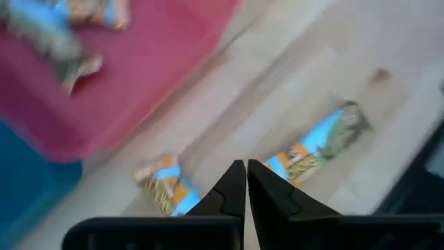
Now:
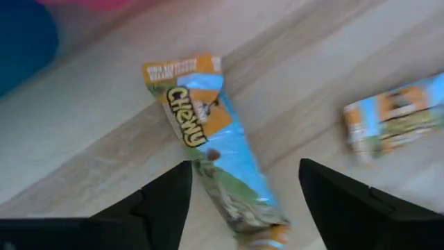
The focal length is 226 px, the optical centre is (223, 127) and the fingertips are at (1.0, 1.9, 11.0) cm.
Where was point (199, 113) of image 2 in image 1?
[168, 192]
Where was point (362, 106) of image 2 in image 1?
[271, 162]
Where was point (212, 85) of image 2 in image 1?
[173, 174]
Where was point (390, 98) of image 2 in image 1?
[287, 153]
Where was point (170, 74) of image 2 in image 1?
[148, 173]
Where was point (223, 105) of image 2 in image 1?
[183, 184]
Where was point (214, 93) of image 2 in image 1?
[175, 178]
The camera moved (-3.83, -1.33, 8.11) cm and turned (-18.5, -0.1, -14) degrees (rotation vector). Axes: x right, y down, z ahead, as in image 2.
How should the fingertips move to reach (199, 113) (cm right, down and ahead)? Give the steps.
Same point in image 1: (168, 192)
Lens distortion: small
Corrected for the turn = (168, 192) rotated by (18.5, 0.1, 14) degrees = (165, 103)
Parallax in x = 165 − 199 = -34 px
Pixels from centre = 165 − 223 = -58 px
Depth = (focal length × move right − pixels from centre × move ahead) / parallax = (226 × (-3.83) − (-58) × 8.11) / (-34) = (-865.58 − (-470.38)) / (-34) = -395.2 / (-34) = 11.6 cm
Right of the camera = (x − centre x) × depth / focal length = (199 − 223) × 11.6 / 226 = -1.2 cm
Down from the camera = (y − centre y) × depth / focal length = (113 − 127) × 11.6 / 226 = -0.7 cm
From the fingertips = (right, down, depth) − fingertips = (-1.2, -0.7, 11.6) − (1.0, 1.9, 11.0) = (-2.2, -2.6, 0.6) cm
Between the fingers? no
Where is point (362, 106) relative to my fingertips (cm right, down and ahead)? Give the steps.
Same point in image 1: (271, 162)
Lens distortion: small
Corrected for the turn = (271, 162) rotated by (18.5, 0.1, 14) degrees = (270, 100)
Parallax in x = 270 − 362 = -92 px
Pixels from centre = 270 − 223 = 47 px
Depth = (focal length × move right − pixels from centre × move ahead) / parallax = (226 × (-3.83) − 47 × 8.11) / (-92) = (-865.58 − 381.17) / (-92) = -1246.75 / (-92) = 13.6 cm
Right of the camera = (x − centre x) × depth / focal length = (362 − 223) × 13.6 / 226 = 8.4 cm
Down from the camera = (y − centre y) × depth / focal length = (106 − 127) × 13.6 / 226 = -1.3 cm
From the fingertips = (right, down, depth) − fingertips = (8.4, -1.3, 13.6) − (1.0, 1.9, 11.0) = (7.4, -3.2, 2.6) cm
Between the fingers? no
